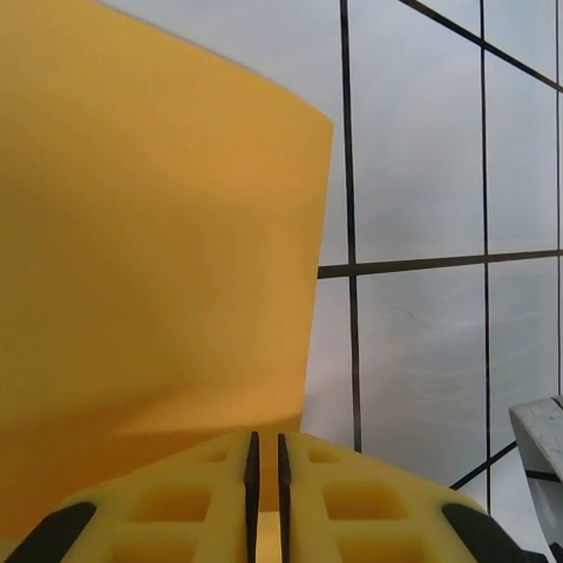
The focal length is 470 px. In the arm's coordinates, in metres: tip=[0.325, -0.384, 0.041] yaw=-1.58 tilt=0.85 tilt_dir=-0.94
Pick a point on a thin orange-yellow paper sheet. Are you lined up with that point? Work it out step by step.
Thin orange-yellow paper sheet: pixel (120, 298)
Going straight down, the gripper lands at: (192, 422)
Gap right in the picture ≈ -0.018 m
Gap up in the picture ≈ 0.031 m
Picture right, in the arm's axes = (cos(yaw), sin(yaw)) = (cos(-1.58), sin(-1.58)) = (-0.009, -1.000)
Picture up, in the arm's axes = (-sin(yaw), cos(yaw)) = (1.000, -0.009)
Move = gap right × picture right + gap up × picture up = -0.018 × (-0.009, -1.000) + 0.031 × (1.000, -0.009) = (0.031, 0.018) m
Target = tip + move = (0.325, -0.384) + (0.031, 0.018) = (0.356, -0.366) m
Distance to move = √(0.031² + 0.018²) = 0.036 m
Lined up (within 0.02 m)? 0.036 ≥ 0.02, so no
